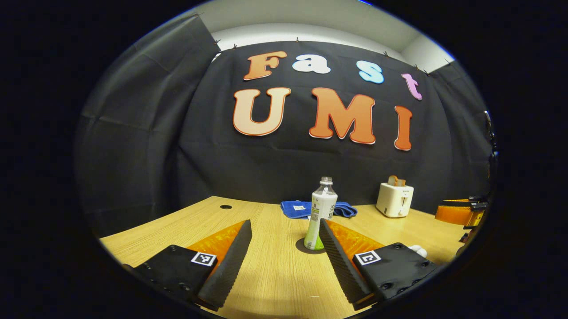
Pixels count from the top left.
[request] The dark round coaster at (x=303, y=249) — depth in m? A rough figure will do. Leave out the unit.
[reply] 0.27
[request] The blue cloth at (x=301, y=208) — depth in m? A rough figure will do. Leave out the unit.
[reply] 0.56
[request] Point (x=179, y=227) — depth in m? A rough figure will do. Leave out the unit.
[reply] 0.28
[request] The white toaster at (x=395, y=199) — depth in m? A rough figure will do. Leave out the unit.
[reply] 0.44
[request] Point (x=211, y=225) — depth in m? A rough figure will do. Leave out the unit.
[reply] 0.35
